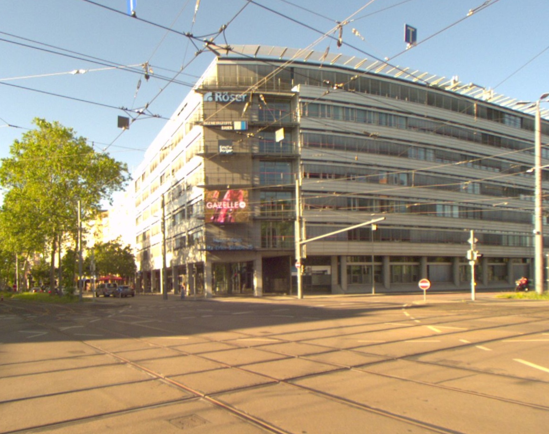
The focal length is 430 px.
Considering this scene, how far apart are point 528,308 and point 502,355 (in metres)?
19.7

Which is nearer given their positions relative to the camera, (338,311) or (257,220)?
(338,311)

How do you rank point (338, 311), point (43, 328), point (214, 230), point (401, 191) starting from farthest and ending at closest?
point (401, 191)
point (214, 230)
point (338, 311)
point (43, 328)

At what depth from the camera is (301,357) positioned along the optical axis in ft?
32.4

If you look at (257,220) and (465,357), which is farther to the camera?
(257,220)

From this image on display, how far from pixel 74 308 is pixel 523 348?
26.5 m

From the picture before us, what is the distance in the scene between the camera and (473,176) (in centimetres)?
6070

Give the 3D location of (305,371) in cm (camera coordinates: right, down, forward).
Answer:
(57, 308, 845)

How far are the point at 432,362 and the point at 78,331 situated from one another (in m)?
11.8

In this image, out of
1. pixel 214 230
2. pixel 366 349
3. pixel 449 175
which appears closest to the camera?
pixel 366 349

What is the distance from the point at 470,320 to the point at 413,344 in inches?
338

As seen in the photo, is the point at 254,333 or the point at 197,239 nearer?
the point at 254,333

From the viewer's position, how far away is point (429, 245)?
5467 centimetres

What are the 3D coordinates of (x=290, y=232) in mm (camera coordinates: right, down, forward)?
(1251, 1797, 48532)

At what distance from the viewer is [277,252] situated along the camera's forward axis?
152 feet

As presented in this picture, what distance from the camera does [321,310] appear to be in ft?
85.1

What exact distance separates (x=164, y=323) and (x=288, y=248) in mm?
31640

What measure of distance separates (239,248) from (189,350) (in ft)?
109

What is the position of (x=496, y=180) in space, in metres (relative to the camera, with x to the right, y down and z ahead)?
(28.00, -4.11, 63.64)

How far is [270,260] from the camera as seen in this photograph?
51.6m

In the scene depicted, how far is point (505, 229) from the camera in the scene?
63737mm

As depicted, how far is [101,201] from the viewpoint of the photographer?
46719 millimetres

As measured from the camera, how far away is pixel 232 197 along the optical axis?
4413 centimetres
